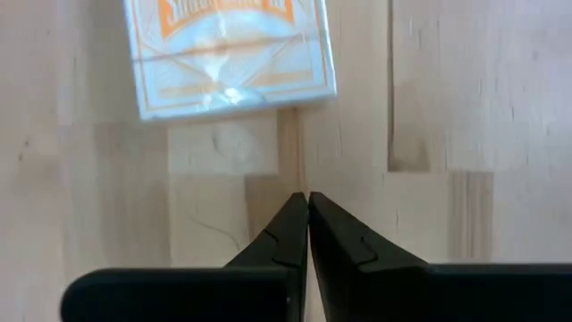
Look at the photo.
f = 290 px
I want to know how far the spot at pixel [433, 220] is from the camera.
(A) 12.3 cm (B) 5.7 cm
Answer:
A
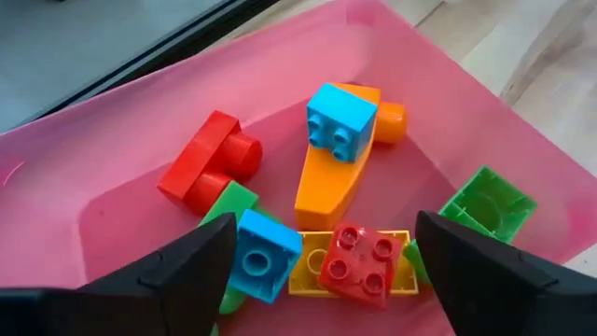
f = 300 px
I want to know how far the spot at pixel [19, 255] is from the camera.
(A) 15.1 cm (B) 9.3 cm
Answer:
A
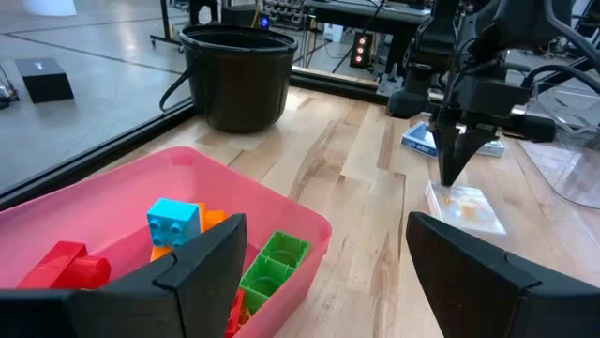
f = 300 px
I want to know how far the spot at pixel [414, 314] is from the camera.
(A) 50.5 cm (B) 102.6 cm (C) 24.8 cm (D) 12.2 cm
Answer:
C
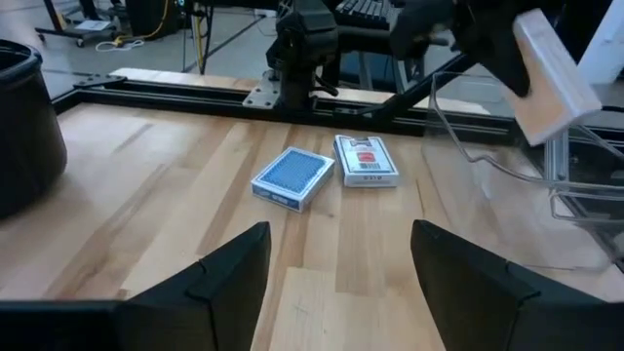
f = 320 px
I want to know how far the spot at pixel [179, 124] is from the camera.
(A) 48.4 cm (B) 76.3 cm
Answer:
A
